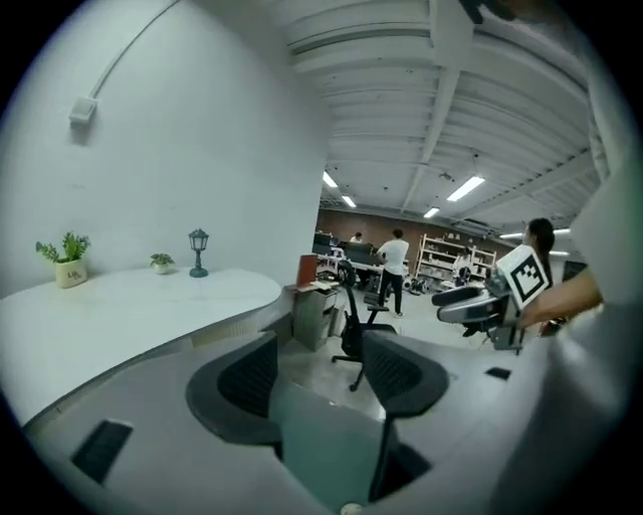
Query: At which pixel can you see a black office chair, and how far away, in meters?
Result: (352, 327), 1.2 m
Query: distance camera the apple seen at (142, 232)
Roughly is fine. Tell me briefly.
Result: This image doesn't seem to have an apple in it.
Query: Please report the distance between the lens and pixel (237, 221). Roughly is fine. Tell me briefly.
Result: I'd say 0.9 m.
